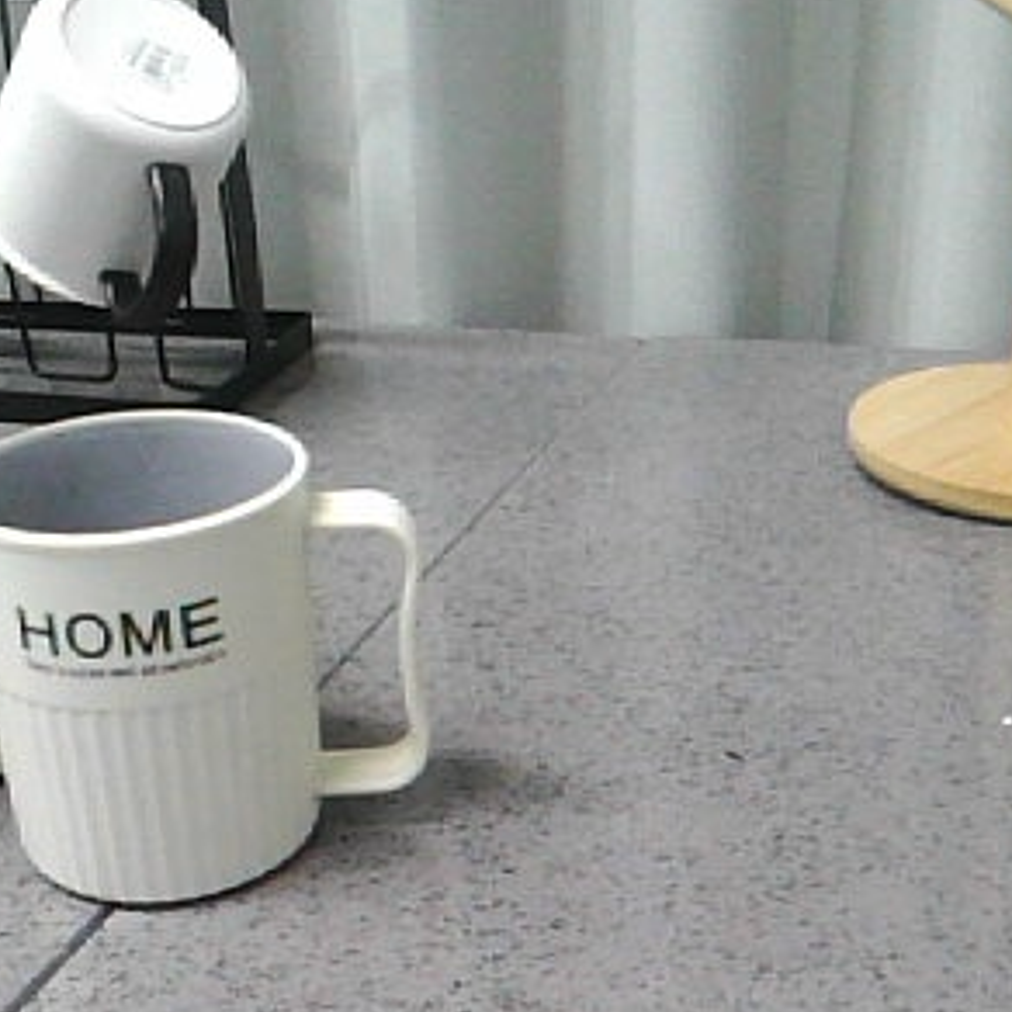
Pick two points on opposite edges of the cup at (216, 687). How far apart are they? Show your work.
Actual span ≈ 11.5 cm
Edge pixels: (152, 411), (261, 877)
Span in pixels = sqrt((261 - 152)^2 + (877 - 411)^2) = 479 px
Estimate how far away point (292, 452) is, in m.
0.39
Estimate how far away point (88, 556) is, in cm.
35.3
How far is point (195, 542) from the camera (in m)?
0.36
